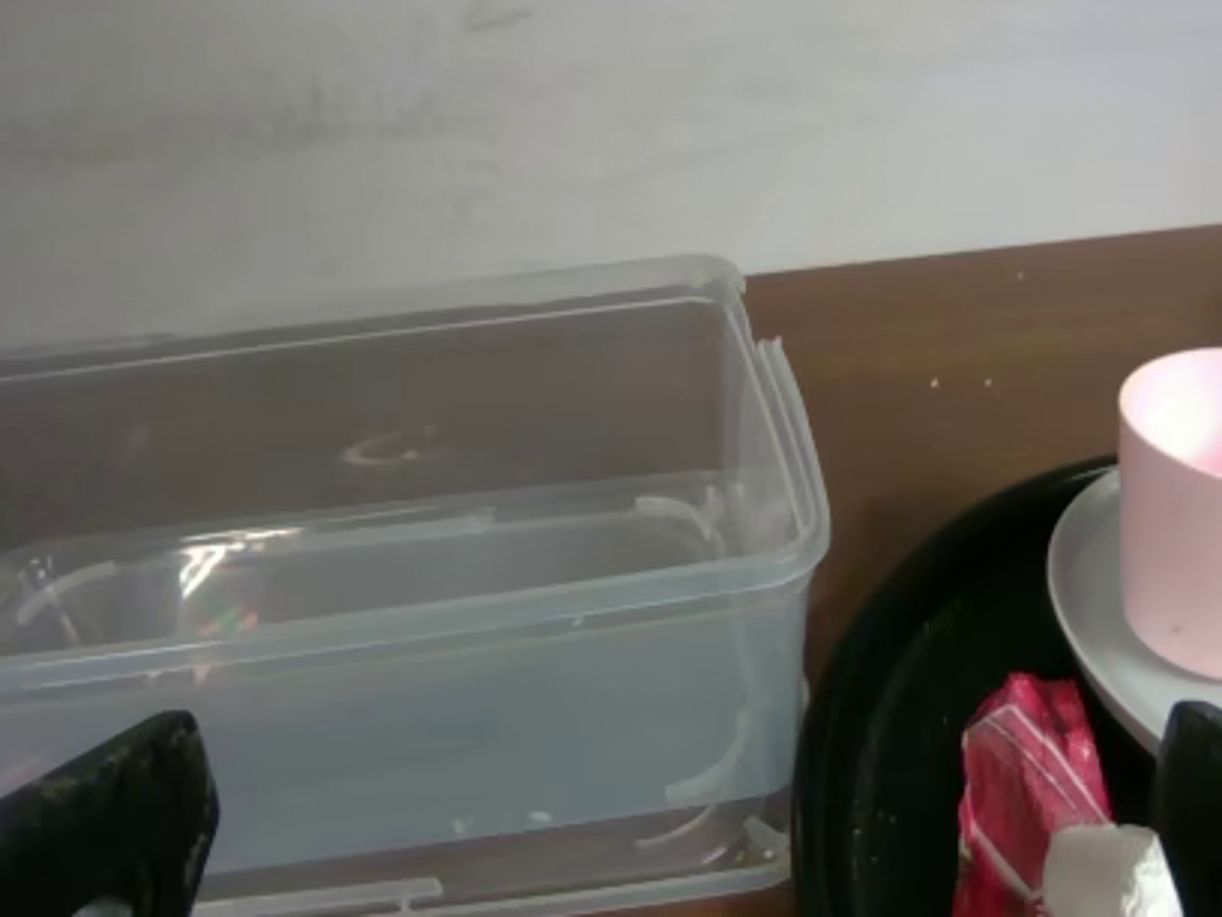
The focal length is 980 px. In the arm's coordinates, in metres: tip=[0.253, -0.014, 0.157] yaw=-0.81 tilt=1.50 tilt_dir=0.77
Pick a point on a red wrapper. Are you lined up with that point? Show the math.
Red wrapper: pixel (1031, 762)
Going straight down, the gripper lands: below the image
Gap right in the image: about 0.083 m
Gap up in the image: about 0.118 m
Image right, in the arm's axes = (cos(yaw), sin(yaw)) = (cos(-0.81), sin(-0.81)) = (0.689, -0.724)
Image up, in the arm's axes = (-sin(yaw), cos(yaw)) = (0.724, 0.689)
Move = gap right * image right + gap up * image up = 0.083 * (0.689, -0.724) + 0.118 * (0.724, 0.689) = (0.143, 0.021) m
Target = tip + move = (0.253, -0.014) + (0.143, 0.021) = (0.396, 0.007) m
Distance to move = sqrt(0.143^2 + 0.021^2) = 0.145 m
Lined up (within 0.02 m)? 0.145 >= 0.02, so no
